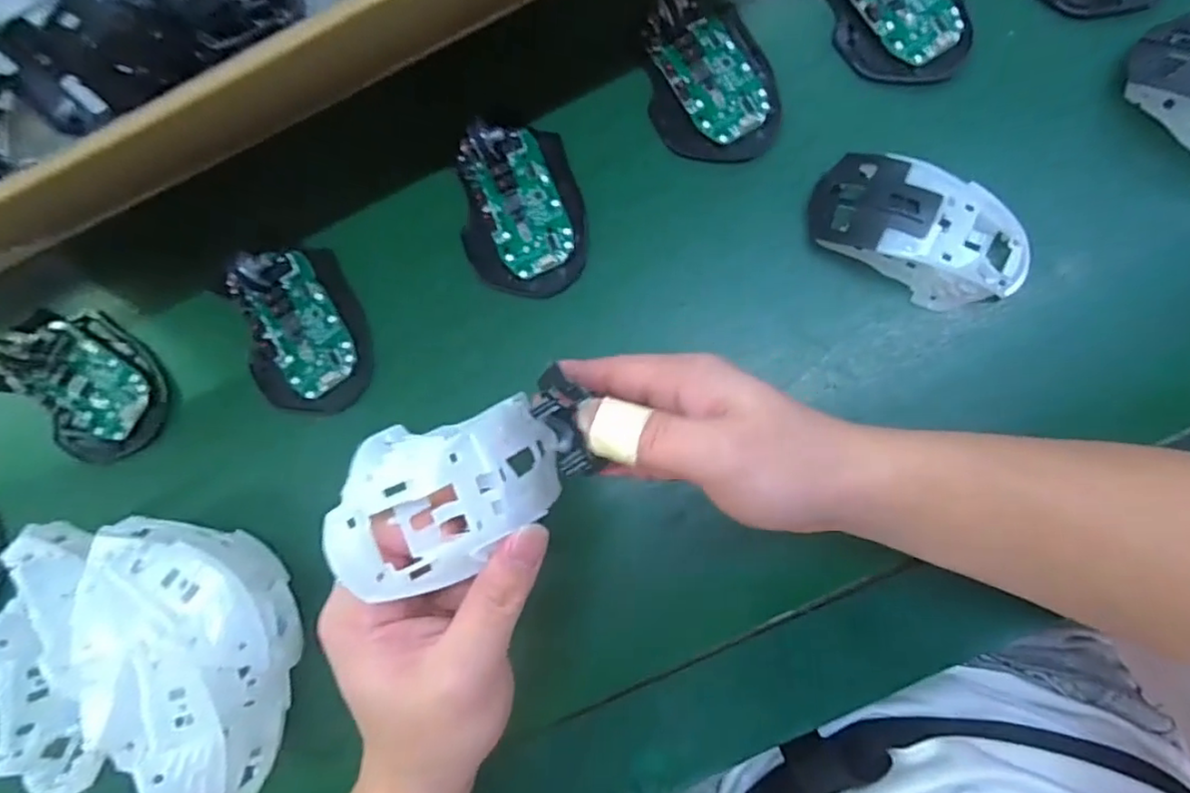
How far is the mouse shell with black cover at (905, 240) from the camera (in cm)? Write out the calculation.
Opposite edges: (827, 170), (1021, 287)
True size ≈ 12.1 cm
Apparent size = √((1021 - 827)² + (287 - 170)²) = 227 px
Focal length ≈ 610 px
Depth = focal length × true size / apparent size = 610 × 12.1 / 227 = 32.5 cm
